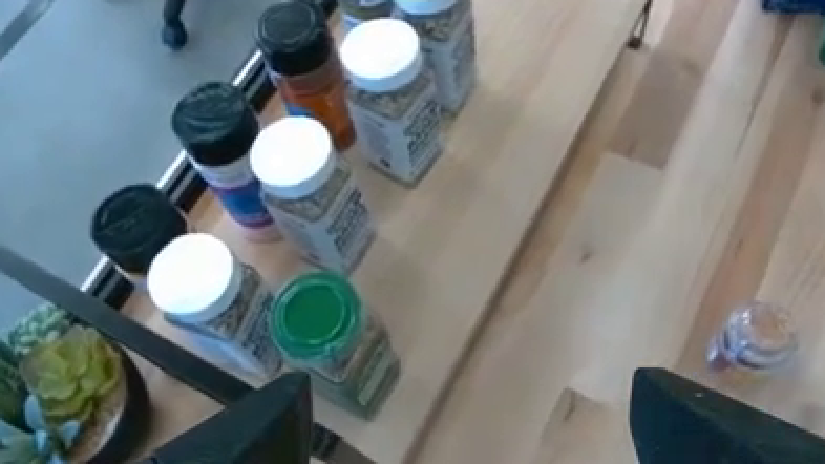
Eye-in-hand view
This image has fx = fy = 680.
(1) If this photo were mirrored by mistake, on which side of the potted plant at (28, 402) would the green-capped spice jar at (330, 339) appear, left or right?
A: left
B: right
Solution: A
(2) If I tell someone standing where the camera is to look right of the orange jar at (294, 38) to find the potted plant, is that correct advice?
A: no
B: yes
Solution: A
